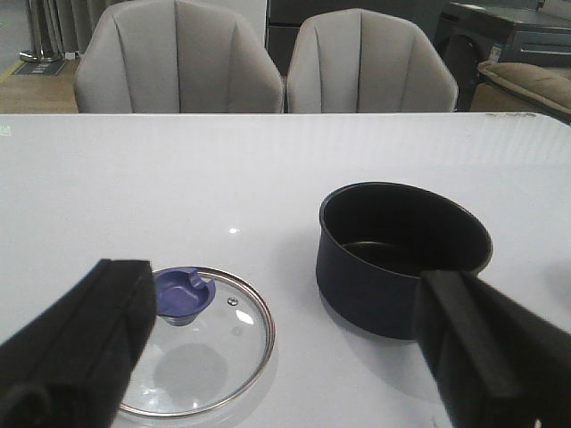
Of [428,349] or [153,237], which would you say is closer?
[428,349]

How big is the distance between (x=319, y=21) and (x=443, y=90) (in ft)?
1.251

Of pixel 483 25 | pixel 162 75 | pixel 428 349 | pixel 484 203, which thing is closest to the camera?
pixel 428 349

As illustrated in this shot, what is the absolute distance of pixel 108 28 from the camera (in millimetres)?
1022

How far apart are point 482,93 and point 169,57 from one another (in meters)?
1.358

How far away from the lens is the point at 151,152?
28.86 inches

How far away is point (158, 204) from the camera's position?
23.58 inches

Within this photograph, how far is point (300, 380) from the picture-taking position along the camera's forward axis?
383mm

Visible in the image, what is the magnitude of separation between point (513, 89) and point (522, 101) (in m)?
0.065

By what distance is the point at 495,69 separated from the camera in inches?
71.91

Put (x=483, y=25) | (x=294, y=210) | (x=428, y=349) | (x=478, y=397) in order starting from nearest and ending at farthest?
(x=478, y=397)
(x=428, y=349)
(x=294, y=210)
(x=483, y=25)

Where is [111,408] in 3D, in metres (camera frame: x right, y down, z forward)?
(-0.032, 0.039, 0.079)

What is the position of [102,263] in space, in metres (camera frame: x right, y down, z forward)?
(-0.042, 0.016, 0.099)

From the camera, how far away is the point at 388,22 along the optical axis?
1.227 meters

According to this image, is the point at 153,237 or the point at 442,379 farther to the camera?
the point at 153,237

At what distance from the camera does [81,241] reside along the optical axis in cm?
51.9

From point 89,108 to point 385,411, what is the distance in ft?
2.931

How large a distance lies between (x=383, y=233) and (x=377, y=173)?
21.3 cm

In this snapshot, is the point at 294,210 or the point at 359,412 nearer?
the point at 359,412

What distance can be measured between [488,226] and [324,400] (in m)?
0.379

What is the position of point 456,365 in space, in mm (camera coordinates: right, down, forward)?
(32, 33, 84)

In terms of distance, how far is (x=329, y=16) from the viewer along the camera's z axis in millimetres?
1210

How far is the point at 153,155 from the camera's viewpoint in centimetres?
72.4
